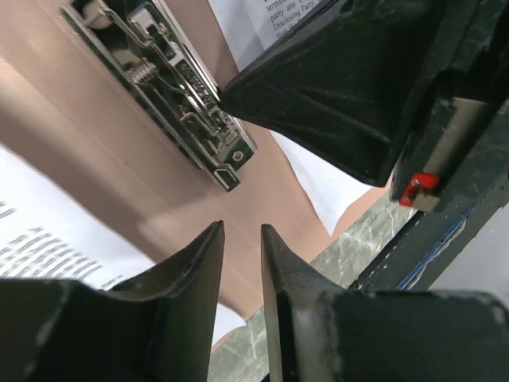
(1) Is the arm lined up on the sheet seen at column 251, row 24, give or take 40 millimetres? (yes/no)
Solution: no
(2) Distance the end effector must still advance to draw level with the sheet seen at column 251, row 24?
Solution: 67 millimetres
